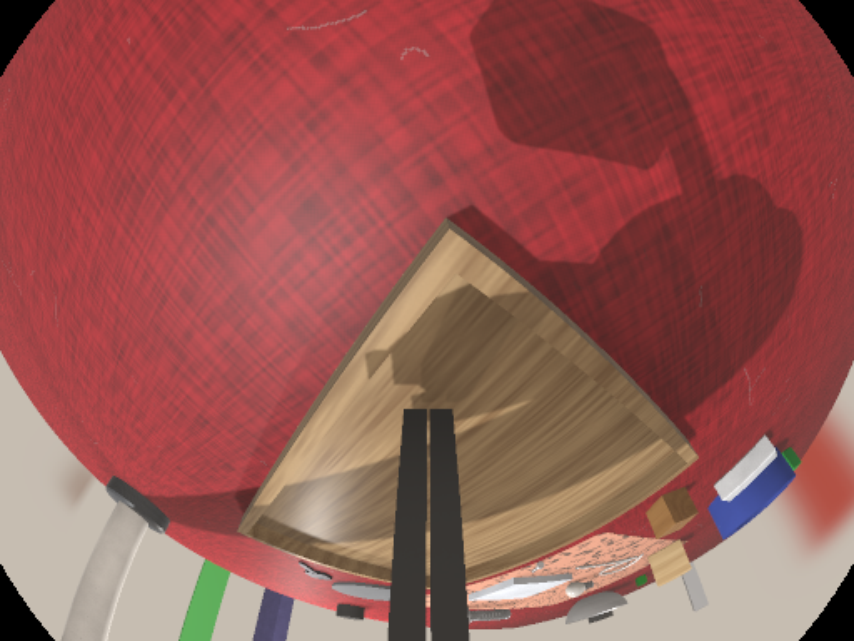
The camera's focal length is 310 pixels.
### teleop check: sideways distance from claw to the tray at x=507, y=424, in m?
Roughly 0.028 metres to the right for the tray at x=507, y=424.

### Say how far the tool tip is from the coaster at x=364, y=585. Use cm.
I'd put it at 28.4 centimetres.

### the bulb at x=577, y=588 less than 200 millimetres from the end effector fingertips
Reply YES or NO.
NO.

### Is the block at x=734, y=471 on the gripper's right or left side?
right

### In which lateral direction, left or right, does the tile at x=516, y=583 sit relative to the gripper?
Should be right.

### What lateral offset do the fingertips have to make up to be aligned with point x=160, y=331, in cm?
10.3 centimetres to the left, roughly.

